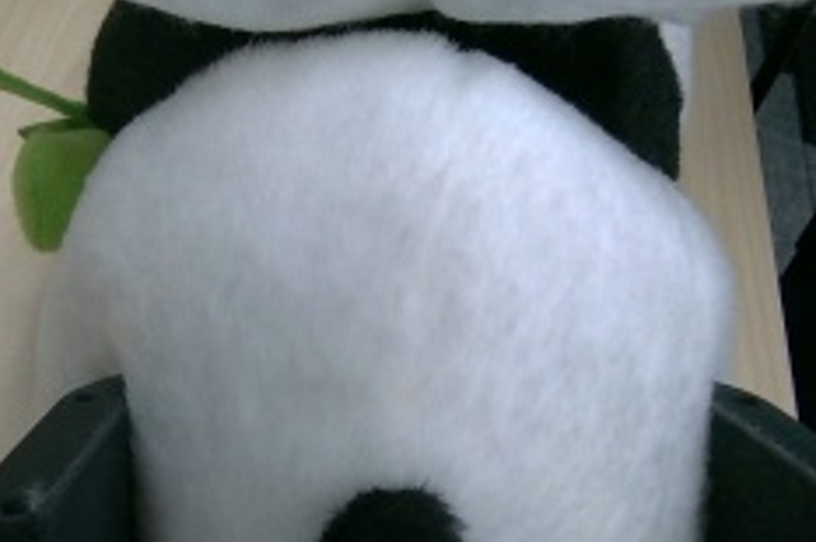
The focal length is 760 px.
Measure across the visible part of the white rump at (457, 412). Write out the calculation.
True size ≈ 6.2 cm
Endpoints: (131, 412), (705, 412)
Size in pixels = 705 - 131 = 574 px
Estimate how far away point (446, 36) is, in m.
0.10
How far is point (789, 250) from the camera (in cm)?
113.7
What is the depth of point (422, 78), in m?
0.09
